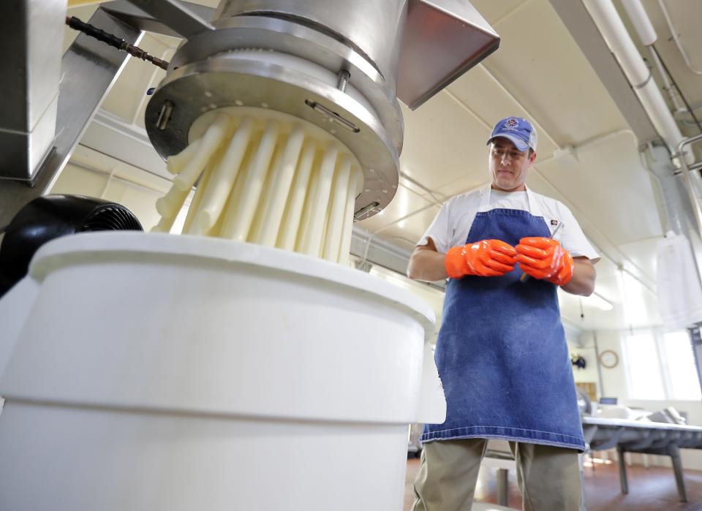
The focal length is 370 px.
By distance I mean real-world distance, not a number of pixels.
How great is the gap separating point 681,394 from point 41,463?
791cm

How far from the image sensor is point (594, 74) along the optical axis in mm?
1829

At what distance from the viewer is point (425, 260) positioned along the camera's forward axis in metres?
0.86

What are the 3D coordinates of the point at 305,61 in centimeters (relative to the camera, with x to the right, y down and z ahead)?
(-5, -19, 37)

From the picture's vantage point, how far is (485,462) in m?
1.56

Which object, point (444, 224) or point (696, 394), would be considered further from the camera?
point (696, 394)

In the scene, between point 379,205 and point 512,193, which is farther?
point 512,193

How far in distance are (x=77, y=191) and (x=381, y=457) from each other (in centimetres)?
274

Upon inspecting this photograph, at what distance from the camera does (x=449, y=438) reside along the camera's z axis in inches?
26.9

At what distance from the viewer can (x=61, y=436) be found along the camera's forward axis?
0.21m

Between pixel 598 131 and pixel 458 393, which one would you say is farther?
pixel 598 131

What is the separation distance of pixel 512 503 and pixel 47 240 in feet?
8.46

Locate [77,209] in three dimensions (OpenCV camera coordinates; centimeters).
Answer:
(-28, -5, 38)

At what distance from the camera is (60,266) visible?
25 cm

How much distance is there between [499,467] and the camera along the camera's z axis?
60.0 inches

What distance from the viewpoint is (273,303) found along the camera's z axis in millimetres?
231

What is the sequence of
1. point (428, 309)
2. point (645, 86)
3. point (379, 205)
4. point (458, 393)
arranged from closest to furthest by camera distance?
1. point (428, 309)
2. point (379, 205)
3. point (458, 393)
4. point (645, 86)

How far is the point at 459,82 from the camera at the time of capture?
1911 millimetres

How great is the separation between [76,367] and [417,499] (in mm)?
719

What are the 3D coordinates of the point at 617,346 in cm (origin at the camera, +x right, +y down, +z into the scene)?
(469, 160, 658)

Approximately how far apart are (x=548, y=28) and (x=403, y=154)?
1045mm

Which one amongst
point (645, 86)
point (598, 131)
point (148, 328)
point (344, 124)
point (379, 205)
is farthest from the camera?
point (598, 131)

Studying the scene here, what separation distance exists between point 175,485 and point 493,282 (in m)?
0.70
